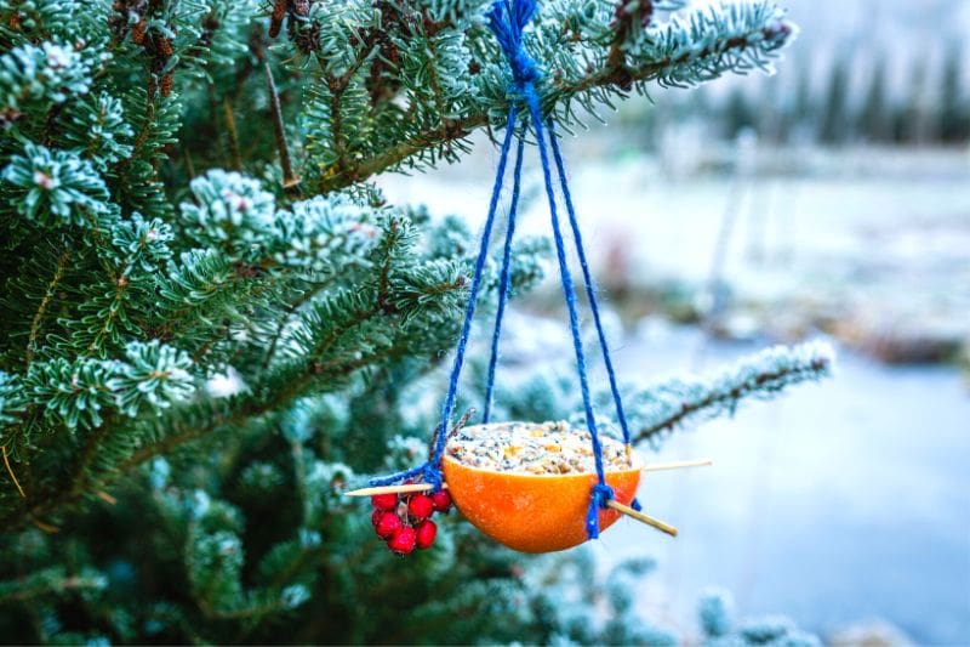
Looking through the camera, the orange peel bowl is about 46.1 cm away.
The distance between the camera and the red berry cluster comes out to 47.6 cm.
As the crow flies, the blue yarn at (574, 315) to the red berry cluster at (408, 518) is 10.8 cm.
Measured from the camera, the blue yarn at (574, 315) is 47.4 cm away.
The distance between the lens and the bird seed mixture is 50.7 cm.
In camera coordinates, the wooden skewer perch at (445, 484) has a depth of 48.6 cm.
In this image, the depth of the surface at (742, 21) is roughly 40.1 cm.
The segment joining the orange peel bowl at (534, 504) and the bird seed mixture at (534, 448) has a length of 5.0 cm.
